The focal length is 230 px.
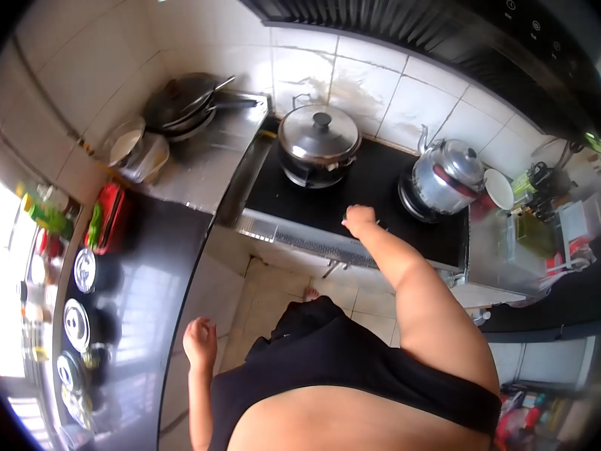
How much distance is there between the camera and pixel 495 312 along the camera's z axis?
3.150 ft

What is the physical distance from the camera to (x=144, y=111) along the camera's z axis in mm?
629

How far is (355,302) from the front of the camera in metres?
1.33

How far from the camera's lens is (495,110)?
466 millimetres

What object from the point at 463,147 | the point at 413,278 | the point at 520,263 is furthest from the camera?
the point at 520,263

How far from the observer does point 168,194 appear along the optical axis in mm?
674

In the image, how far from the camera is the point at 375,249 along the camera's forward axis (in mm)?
476

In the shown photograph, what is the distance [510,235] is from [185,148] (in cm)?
131.4

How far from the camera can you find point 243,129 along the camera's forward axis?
77.6 cm

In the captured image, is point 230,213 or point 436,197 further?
point 230,213

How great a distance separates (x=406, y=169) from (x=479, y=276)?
1.575 feet

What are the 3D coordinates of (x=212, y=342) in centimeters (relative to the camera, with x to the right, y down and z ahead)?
(-18.9, 24.8, 42.1)

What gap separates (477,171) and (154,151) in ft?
3.23

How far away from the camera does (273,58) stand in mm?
590

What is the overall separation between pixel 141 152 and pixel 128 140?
6.3 centimetres

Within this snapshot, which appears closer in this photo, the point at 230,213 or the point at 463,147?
the point at 463,147

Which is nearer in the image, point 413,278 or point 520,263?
point 413,278

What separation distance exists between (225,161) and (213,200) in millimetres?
149

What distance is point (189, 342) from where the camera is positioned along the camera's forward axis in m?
0.39

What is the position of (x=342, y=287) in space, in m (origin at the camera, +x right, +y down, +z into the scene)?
(0.246, 0.365, 1.317)

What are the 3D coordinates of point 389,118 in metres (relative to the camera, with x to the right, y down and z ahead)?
(0.305, -0.369, 0.691)

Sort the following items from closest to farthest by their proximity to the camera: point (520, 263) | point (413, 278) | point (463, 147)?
point (413, 278)
point (463, 147)
point (520, 263)

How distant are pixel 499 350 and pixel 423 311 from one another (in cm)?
176.6
